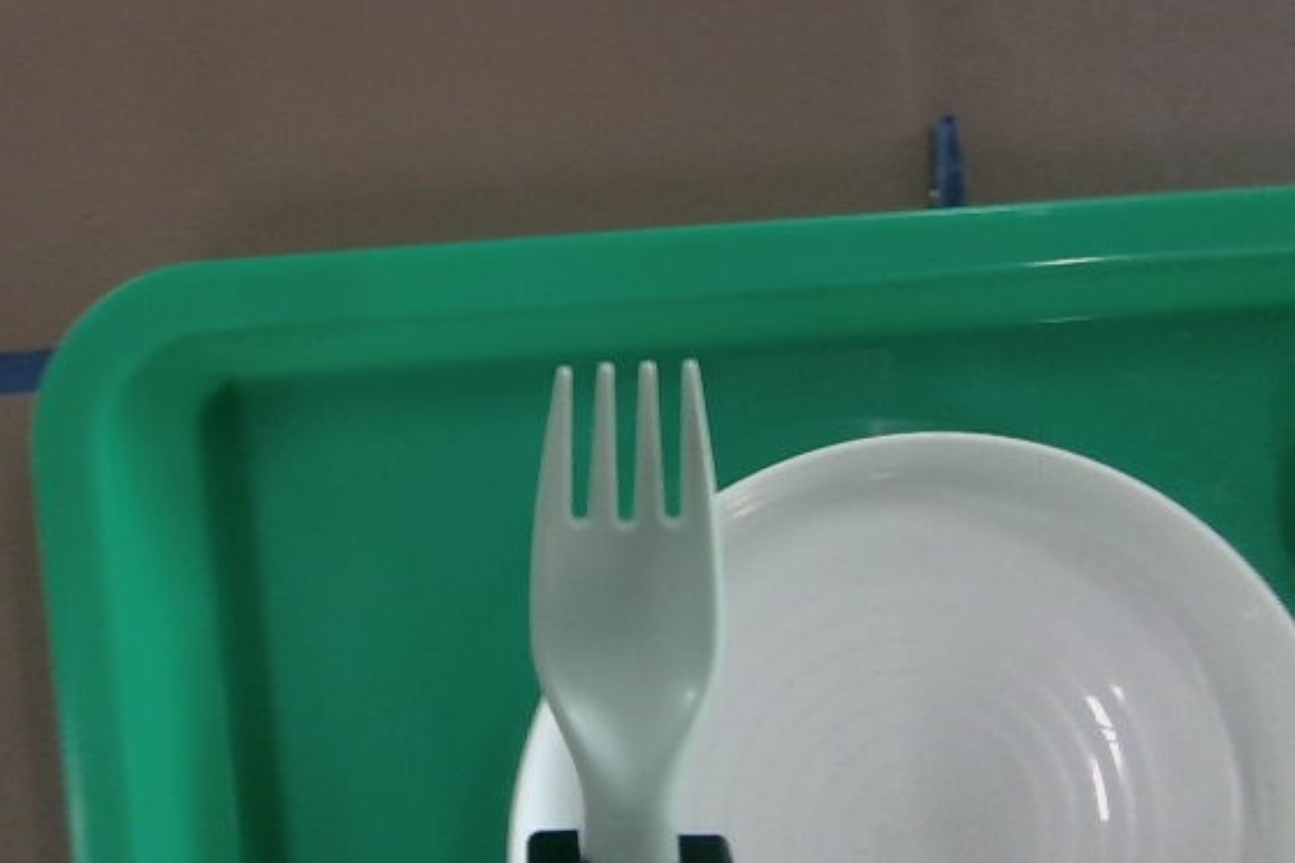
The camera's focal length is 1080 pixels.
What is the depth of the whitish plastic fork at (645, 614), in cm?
14.9
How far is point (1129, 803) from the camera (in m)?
0.250
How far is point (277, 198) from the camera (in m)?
0.258
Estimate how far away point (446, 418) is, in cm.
25.4
